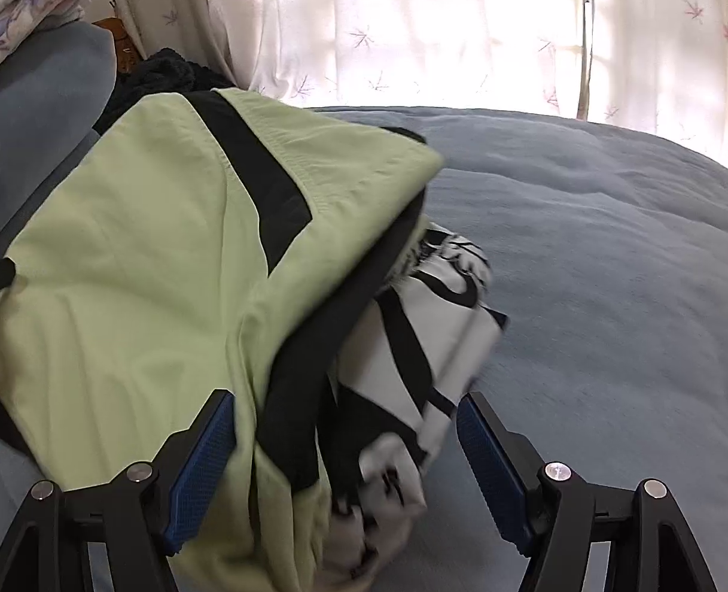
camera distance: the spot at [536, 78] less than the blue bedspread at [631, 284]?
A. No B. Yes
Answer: A
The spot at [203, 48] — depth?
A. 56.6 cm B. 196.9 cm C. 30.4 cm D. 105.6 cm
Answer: D
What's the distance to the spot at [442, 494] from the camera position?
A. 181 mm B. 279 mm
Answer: A
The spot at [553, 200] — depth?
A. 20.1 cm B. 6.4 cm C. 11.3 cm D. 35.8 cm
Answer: D
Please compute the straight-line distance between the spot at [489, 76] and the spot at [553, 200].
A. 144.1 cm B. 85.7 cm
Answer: B
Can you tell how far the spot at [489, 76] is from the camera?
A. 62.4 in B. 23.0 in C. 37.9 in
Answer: C
